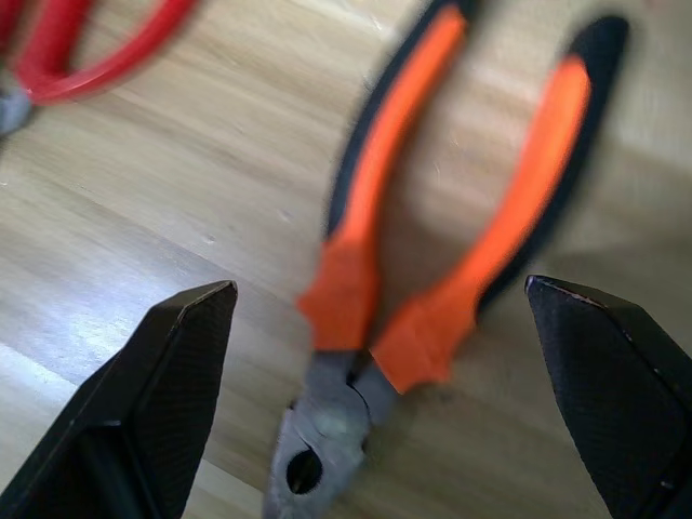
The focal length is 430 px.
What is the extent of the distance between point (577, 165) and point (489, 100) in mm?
28

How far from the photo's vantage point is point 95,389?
0.060 m

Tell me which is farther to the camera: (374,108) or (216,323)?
(374,108)

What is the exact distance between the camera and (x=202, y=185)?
0.125 meters

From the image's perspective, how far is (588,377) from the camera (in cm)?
7.7

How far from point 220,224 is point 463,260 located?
2.71 inches

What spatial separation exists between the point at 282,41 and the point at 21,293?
0.112m

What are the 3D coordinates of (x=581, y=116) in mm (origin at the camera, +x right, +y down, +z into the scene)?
(59, -35, 103)

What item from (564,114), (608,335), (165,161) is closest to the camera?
(608,335)

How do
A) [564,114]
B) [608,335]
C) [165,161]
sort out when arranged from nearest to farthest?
[608,335] → [564,114] → [165,161]

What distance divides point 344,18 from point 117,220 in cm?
8.9

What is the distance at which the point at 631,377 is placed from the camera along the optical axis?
0.066 meters

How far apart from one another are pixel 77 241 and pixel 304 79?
0.085 metres

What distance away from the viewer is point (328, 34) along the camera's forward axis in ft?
0.393

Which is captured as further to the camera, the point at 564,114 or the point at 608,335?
the point at 564,114

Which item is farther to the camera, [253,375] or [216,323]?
[253,375]

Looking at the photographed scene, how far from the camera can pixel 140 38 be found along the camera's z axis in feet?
0.418

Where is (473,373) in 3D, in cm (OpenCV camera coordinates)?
(3.4, 2.9, 10.8)

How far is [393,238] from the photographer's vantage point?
11.5 cm

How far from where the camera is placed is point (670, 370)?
0.062 m

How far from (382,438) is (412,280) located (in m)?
0.042

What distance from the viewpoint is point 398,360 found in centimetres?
10.1

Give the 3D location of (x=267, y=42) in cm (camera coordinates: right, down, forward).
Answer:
(-2.1, -6.2, 12.3)
